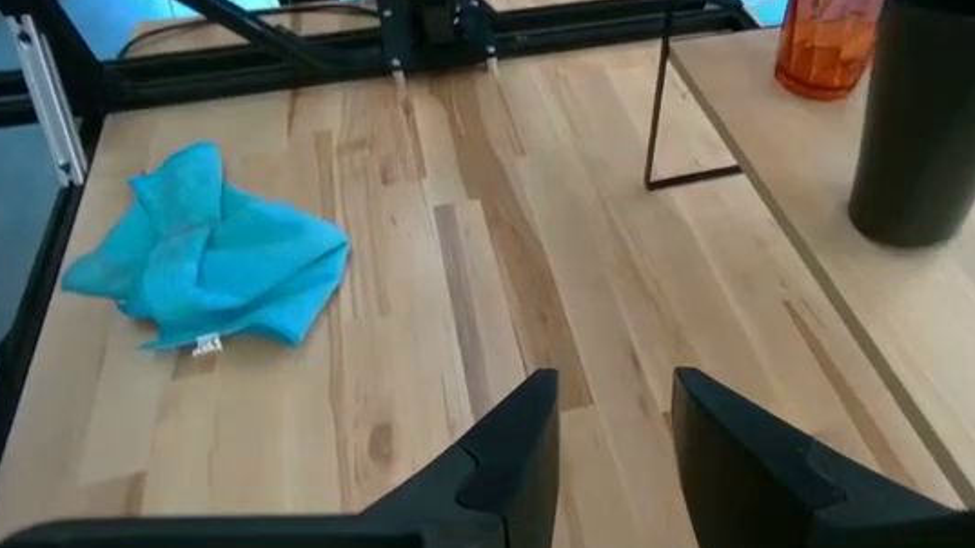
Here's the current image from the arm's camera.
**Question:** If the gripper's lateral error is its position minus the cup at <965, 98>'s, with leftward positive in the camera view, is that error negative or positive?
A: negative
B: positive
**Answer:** B

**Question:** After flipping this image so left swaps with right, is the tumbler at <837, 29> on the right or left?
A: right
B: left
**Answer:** B

